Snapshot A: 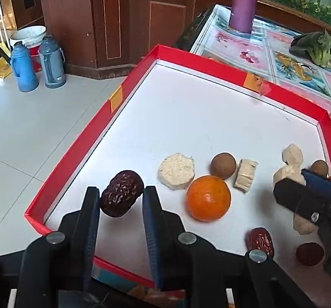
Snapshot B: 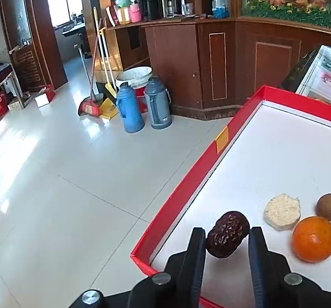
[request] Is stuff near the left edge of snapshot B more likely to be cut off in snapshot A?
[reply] yes
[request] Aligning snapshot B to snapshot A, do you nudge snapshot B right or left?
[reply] left
